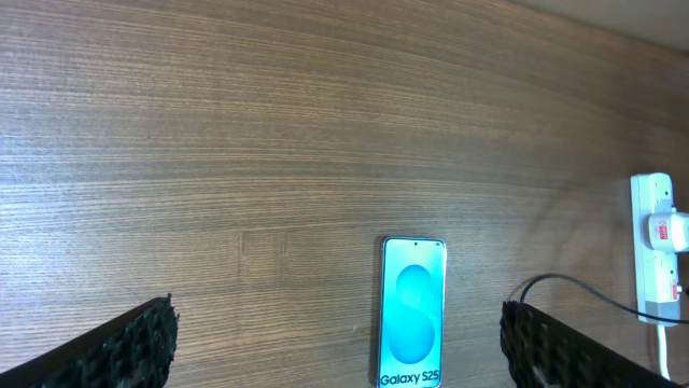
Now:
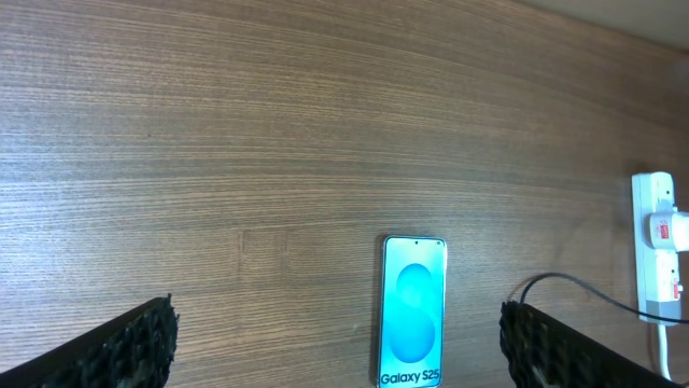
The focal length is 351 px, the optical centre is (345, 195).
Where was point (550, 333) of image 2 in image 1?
on the gripper
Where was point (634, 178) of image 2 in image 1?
[633, 179]
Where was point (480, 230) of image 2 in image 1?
[479, 231]
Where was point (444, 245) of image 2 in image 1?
[443, 246]
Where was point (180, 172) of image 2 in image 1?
[180, 174]
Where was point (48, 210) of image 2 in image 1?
[49, 212]
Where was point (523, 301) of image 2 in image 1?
[523, 301]
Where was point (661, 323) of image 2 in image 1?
[660, 324]
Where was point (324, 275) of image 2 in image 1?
[324, 276]
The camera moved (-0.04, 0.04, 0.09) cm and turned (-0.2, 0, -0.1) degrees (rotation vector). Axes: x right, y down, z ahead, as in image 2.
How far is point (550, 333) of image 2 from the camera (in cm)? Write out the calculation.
In image 1: it moves with the camera, so can't triangulate
Depth by eye ≈ 7.7 cm
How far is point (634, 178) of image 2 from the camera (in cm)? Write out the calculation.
In image 1: (633, 179)
Lens distortion: small
Without the rotation = (633, 179) rotated by (0.2, 0, 0.1) degrees = (633, 178)
Disparity in x = 633 - 634 = -1 px, too small to triangulate
Depth by eye ≈ 49.0 cm
